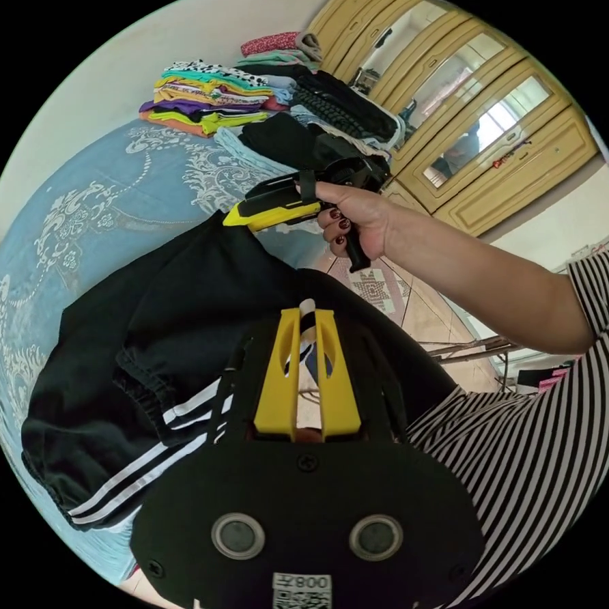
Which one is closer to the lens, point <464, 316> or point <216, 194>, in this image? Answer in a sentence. Point <216, 194> is nearer.
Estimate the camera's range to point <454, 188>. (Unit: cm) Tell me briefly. 111.5 cm, roughly.
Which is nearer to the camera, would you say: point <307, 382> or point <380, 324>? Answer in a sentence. That would be point <380, 324>.
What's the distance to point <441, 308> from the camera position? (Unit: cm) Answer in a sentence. Its depth is about 182.5 cm.
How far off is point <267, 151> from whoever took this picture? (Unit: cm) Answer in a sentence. That's 49.3 cm.
